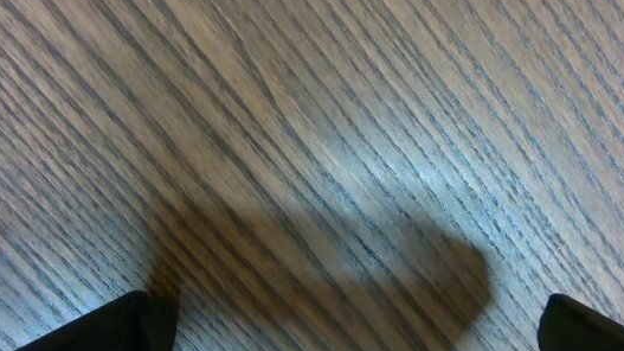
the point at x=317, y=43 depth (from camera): 9.8 centimetres
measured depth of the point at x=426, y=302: 10.5 centimetres
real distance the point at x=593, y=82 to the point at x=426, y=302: 8.0 centimetres
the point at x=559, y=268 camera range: 10.9 centimetres
